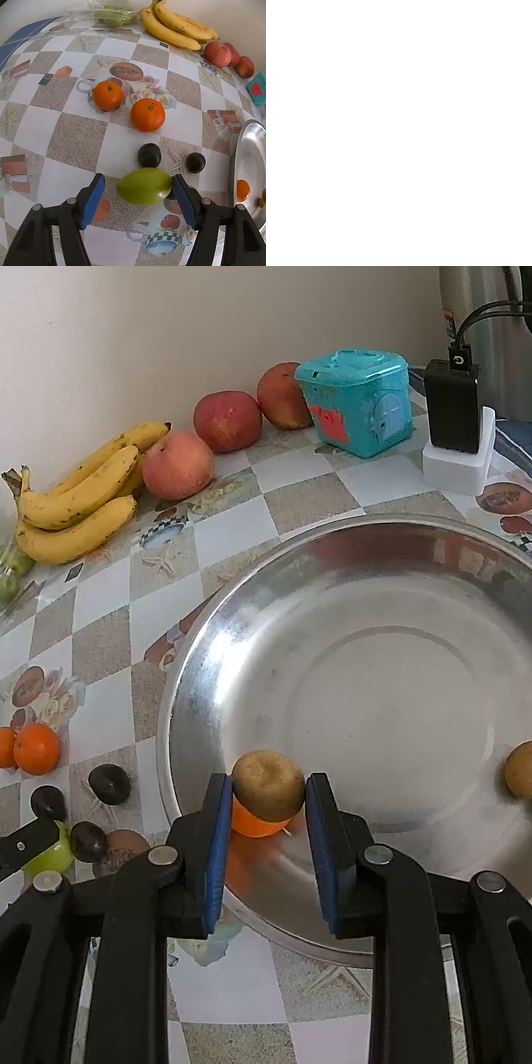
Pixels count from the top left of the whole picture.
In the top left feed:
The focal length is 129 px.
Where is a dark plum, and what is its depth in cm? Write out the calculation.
Location: (149, 155)
Opposite edges: (137, 155), (161, 155)
Size in pixels = 161 − 137 = 24 px
Actual size ≈ 2.6 cm
Distance = focal length × actual size / size in pixels = 129 × 2.6 / 24 = 14.0 cm
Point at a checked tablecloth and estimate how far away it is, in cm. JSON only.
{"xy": [73, 140], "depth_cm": 14.0}
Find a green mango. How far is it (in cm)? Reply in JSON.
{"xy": [144, 186], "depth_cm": 11.2}
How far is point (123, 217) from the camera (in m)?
0.126
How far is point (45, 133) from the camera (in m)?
0.134
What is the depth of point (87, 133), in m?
0.146
